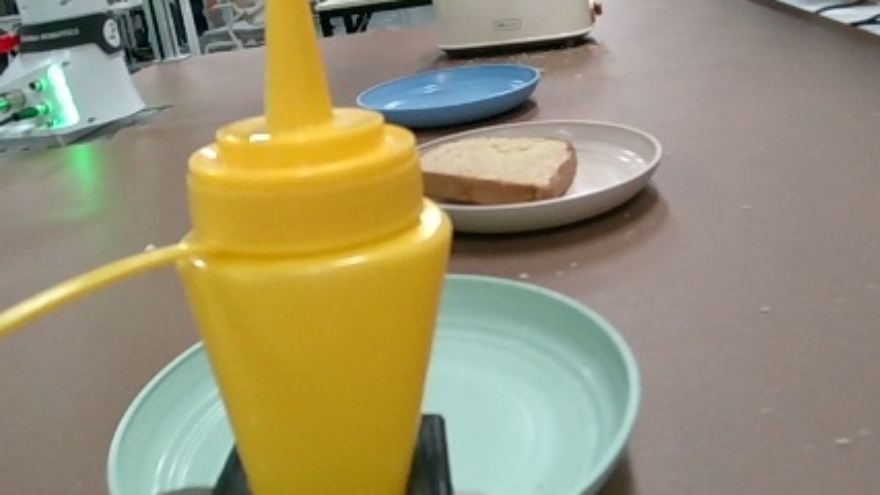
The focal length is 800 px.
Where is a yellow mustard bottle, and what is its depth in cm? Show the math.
Pixel: (312, 269)
Endpoints: (189, 294), (433, 321)
Apparent size = sqrt((433 - 189)^2 + (321 - 294)^2) = 245 px
Physical size ≈ 3.5 cm
Depth = focal length * physical size / apparent size = 800 * 3.5 / 245 = 11.4 cm
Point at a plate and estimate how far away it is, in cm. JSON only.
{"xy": [532, 382], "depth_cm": 33.1}
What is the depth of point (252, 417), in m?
0.116
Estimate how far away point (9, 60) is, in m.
1.066
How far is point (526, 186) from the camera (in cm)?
50.1
